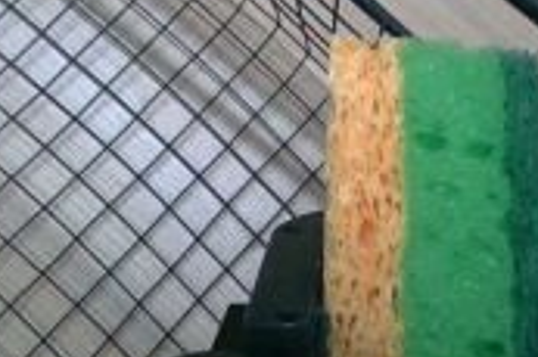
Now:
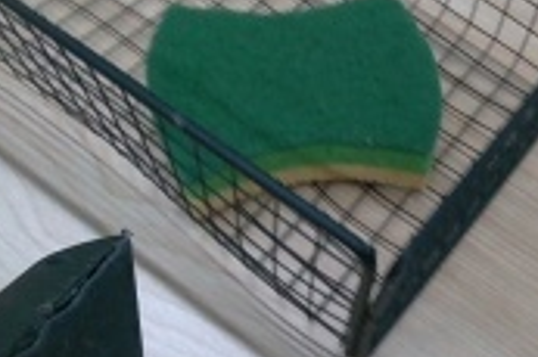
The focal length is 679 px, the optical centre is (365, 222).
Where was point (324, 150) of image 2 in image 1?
out of view
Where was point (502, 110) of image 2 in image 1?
hidden
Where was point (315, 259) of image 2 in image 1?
out of view
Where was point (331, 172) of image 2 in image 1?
out of view
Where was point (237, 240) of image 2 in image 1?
out of view
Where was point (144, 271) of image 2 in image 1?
out of view
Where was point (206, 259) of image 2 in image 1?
out of view
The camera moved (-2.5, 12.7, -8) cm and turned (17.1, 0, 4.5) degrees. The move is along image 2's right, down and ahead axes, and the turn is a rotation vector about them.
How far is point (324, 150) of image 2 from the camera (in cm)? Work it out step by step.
In image 1: out of view, so can't triangulate
Estimated depth ≈ 22.3 cm
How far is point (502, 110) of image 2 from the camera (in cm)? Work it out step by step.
In image 1: hidden, so can't triangulate
Estimated depth ≈ 26.8 cm
